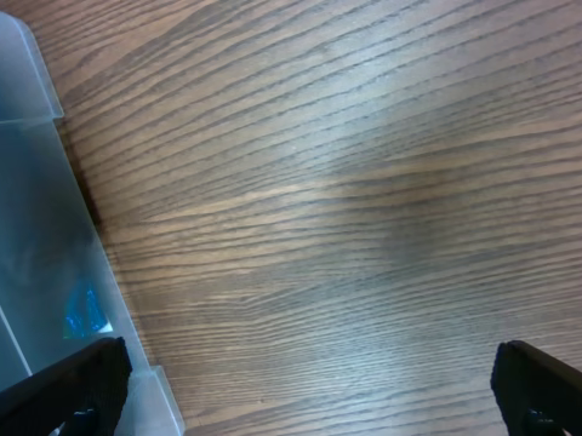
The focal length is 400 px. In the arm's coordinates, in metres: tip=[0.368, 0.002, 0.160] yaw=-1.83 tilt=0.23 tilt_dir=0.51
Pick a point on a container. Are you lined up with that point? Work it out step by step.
Container: at (24, 298)
Where the gripper would land: (354, 203)
Error right in the picture ≈ -0.194 m
Error up in the picture ≈ -0.052 m
Picture right, in the arm's axes = (cos(yaw), sin(yaw)) = (cos(-1.83), sin(-1.83)) = (-0.256, -0.967)
Picture up, in the arm's axes = (-sin(yaw), cos(yaw)) = (0.967, -0.256)
Move = error right · picture right + error up · picture up = -0.194 · (-0.256, -0.967) + (-0.052) · (0.967, -0.256) = (-0.001, 0.201) m
Goal = tip + move = (0.368, 0.002) + (-0.001, 0.201) = (0.367, 0.203) m
Distance to move = √((-0.001)² + 0.201²) = 0.201 m
Lined up (within 0.02 m)? 0.201 ≥ 0.02, so no
